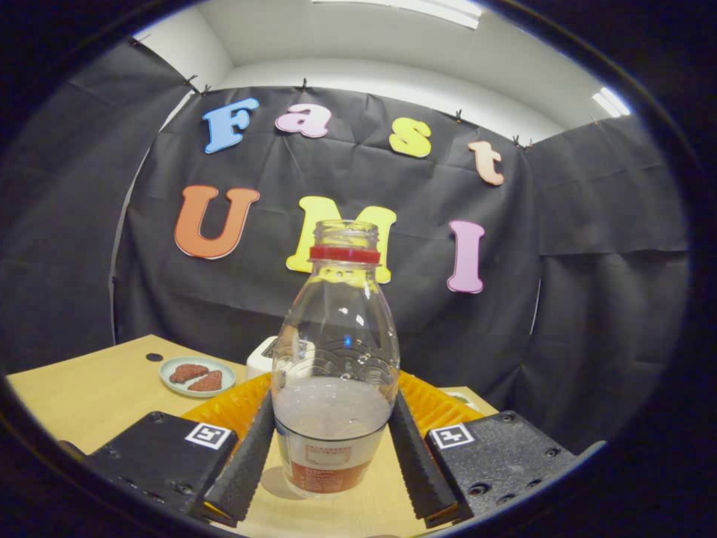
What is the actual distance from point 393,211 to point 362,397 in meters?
0.806

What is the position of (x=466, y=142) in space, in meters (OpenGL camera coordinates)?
(0.522, 0.678, -0.920)

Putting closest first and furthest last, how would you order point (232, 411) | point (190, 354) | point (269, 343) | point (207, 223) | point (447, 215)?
point (232, 411)
point (269, 343)
point (190, 354)
point (207, 223)
point (447, 215)

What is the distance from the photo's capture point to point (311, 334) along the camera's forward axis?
92 millimetres

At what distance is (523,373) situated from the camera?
80.7 cm

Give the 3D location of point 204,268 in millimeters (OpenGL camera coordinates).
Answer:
(-514, 6, -706)

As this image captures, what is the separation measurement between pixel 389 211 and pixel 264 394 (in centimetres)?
80.0

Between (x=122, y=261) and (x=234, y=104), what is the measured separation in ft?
3.147

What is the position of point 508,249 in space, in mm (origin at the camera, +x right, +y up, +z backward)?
(624, 99, -871)

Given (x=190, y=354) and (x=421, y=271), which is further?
(x=421, y=271)

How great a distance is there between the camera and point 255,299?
2.354 ft

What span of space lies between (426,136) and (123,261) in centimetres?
139.5

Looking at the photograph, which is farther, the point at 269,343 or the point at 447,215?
the point at 447,215

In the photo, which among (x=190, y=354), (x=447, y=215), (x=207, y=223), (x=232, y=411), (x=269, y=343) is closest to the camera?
(x=232, y=411)

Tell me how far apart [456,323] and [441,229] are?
1.277 ft

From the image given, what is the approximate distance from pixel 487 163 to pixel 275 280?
3.503 feet

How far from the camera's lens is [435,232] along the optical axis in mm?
834

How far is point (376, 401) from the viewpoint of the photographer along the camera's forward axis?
90mm

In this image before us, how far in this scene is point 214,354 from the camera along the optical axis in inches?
26.46

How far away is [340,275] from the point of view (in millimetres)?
100

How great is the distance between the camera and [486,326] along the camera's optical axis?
823 millimetres

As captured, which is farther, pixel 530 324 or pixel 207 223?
pixel 530 324

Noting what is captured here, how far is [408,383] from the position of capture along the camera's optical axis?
117 millimetres
